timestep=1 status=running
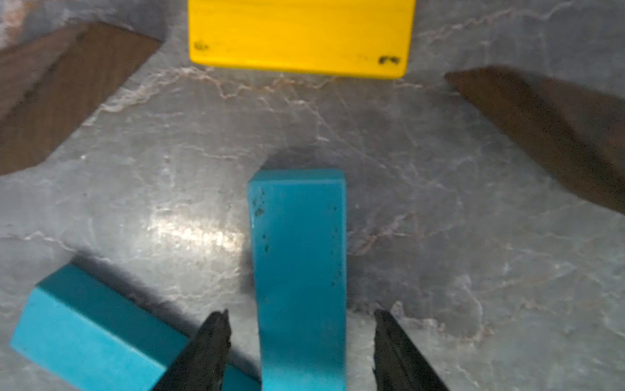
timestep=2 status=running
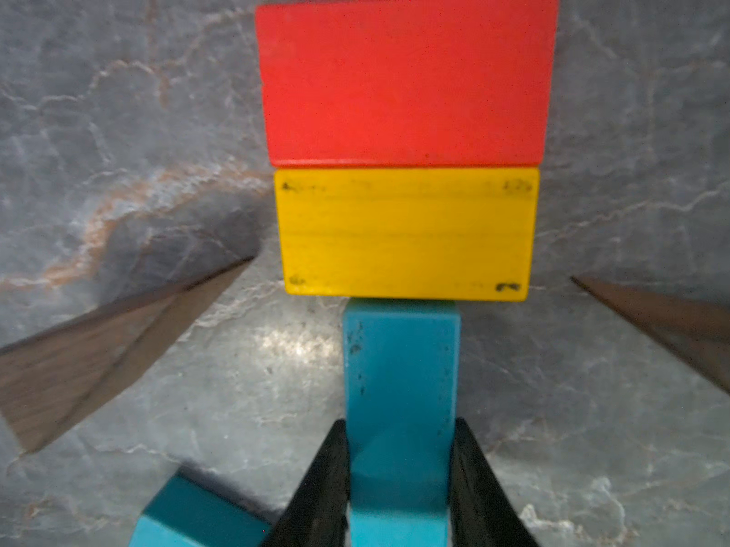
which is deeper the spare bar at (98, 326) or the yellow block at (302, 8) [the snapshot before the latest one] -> The spare bar.
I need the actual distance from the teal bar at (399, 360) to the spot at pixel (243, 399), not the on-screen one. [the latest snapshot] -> 6.1 cm.
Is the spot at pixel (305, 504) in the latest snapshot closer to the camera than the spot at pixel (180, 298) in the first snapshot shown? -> Yes.
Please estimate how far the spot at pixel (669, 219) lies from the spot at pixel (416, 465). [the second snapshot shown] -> 8.9 cm.
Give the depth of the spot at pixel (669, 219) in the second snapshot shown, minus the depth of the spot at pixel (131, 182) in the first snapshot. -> -2.6 cm.
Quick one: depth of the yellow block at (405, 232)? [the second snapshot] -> 7.0 cm.
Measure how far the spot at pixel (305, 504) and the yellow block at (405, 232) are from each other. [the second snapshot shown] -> 5.8 cm.
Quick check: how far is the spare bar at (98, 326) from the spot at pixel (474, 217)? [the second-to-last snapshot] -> 13.5 cm.
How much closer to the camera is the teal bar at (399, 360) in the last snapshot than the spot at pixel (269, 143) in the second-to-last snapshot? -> 2.0 cm.
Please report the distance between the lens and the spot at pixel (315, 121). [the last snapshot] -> 6.6 cm.
